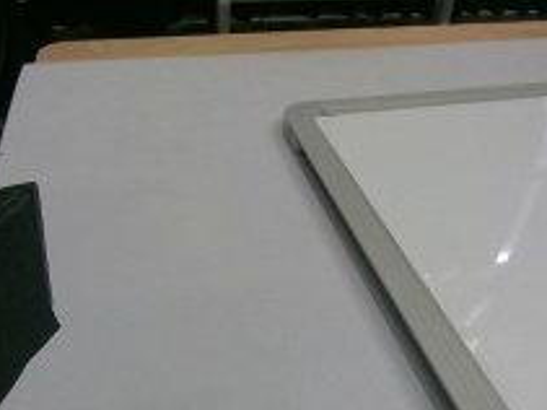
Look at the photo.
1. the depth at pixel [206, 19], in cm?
Roughly 186 cm.
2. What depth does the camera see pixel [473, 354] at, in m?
Roughly 0.21 m.
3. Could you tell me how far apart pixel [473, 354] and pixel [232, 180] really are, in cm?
Roughly 15 cm.
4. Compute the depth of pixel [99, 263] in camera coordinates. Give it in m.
Roughly 0.25 m.
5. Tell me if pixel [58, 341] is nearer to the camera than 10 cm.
Nope.
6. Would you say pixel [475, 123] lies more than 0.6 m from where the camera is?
Nope.
